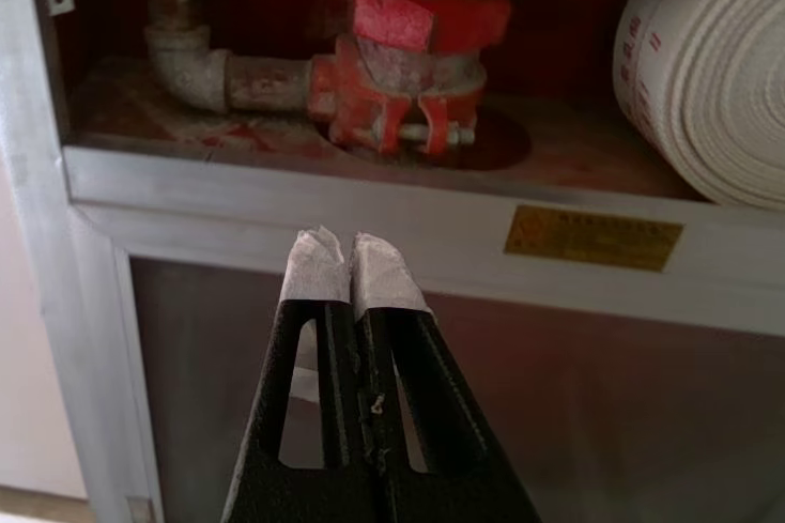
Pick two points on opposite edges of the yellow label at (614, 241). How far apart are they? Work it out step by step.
Real span: about 9.3 cm
Edges: (510, 228), (675, 249)
Apparent span = sqrt((675 - 510)^2 + (249 - 228)^2) = 166 px
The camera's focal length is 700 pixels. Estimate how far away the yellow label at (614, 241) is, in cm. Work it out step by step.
Depth = focal length * real span / apparent span = 700 * 9.3 / 166 = 39.2 cm
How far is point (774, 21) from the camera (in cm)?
35.4
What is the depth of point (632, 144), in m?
0.46
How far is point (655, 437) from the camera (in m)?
0.50
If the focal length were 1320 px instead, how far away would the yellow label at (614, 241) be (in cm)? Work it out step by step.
Depth = focal length * real span / apparent span = 1320 * 9.3 / 166 = 74.0 cm
